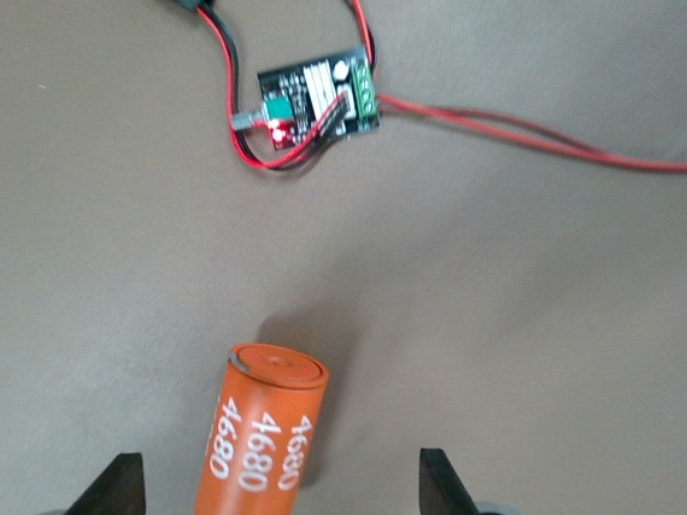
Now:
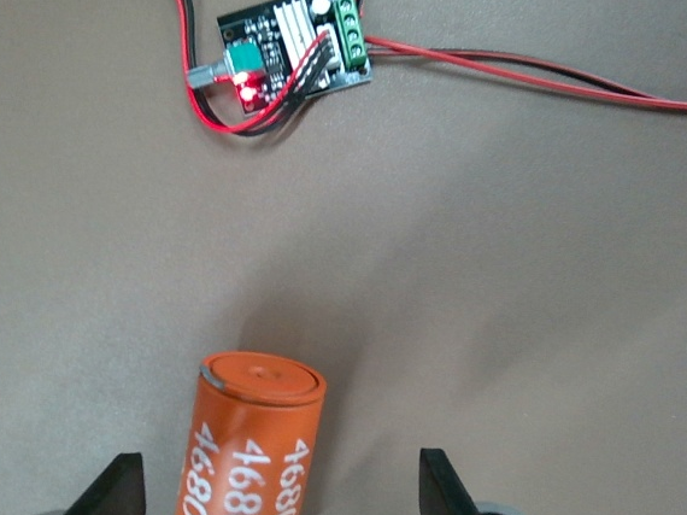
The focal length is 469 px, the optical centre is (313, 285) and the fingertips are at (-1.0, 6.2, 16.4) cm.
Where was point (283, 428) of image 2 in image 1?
[292, 406]
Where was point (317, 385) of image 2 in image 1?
[321, 374]
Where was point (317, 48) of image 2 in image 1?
[337, 104]
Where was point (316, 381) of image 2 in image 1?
[320, 371]
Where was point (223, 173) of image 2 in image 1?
[255, 197]
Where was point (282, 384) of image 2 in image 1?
[293, 371]
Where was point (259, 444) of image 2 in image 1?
[273, 417]
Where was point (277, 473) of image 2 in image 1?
[286, 441]
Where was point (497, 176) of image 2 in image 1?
[479, 212]
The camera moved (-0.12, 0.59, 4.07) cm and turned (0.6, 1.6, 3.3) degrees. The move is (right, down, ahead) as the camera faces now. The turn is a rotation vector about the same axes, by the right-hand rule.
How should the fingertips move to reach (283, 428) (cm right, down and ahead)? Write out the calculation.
Same point in image 1: (292, 406)
Lens distortion: small
Without the rotation = (292, 406) rotated by (-0.6, -1.6, -3.3) degrees = (286, 413)
Parallax in y = 413 - 428 = -15 px
Pixels from centre = 413 - 285 = 128 px
Depth = (focal length * move down - pixels from centre * move ahead) / parallax = (469 * 0.59 - 128 * 4.07) / (-15) = (276.71 - 520.96) / (-15) = -244.25 / (-15) = 16.3 cm
Right of the camera = (x - centre x) * depth / focal length = (283 - 313) * 16.3 / 469 = -1.0 cm
Down from the camera = (y - centre y) * depth / focal length = (428 - 285) * 16.3 / 469 = 5.0 cm
From the fingertips = (right, down, depth) - fingertips = (-1.0, 5.0, 16.3) - (-1.0, 6.2, 16.4) = (0.0, -1.2, -0.1) cm
Between the fingers? maybe
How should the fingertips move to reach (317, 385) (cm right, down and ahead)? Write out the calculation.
Same point in image 1: (321, 374)
Lens distortion: small
Without the rotation = (321, 374) rotated by (-0.6, -1.6, -3.3) degrees = (313, 379)
Parallax in y = 379 - 385 = -6 px, too small to triangulate
Estimated depth: about 17.0 cm
Right of the camera = (x - centre x) * depth / focal length = (317 - 313) * 17.0 / 469 = 0.1 cm
Down from the camera = (y - centre y) * depth / focal length = (385 - 285) * 17.0 / 469 = 3.6 cm
From the fingertips = (right, down, depth) - fingertips = (0.1, 3.6, 17.0) - (-1.0, 6.2, 16.4) = (1.1, -2.6, 0.6) cm
Between the fingers? no
